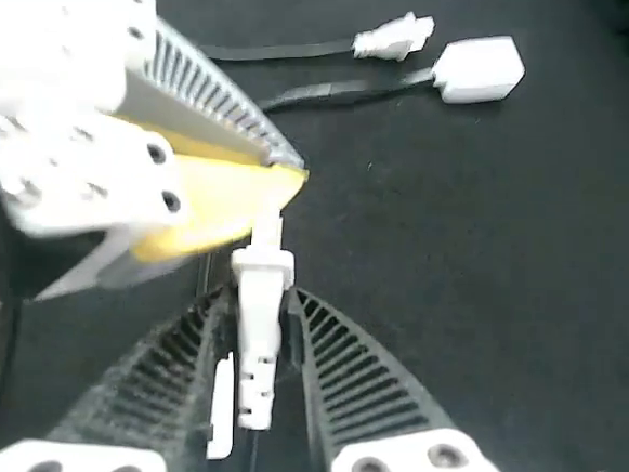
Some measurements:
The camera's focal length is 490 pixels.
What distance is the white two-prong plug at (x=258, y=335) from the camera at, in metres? 0.12m
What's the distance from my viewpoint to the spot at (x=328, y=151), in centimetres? 29cm
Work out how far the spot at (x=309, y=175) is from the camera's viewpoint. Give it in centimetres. 28cm
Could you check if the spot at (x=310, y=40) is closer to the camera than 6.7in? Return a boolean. False
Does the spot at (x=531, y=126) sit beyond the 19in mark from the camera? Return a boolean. False
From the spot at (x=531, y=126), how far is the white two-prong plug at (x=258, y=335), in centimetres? 29cm
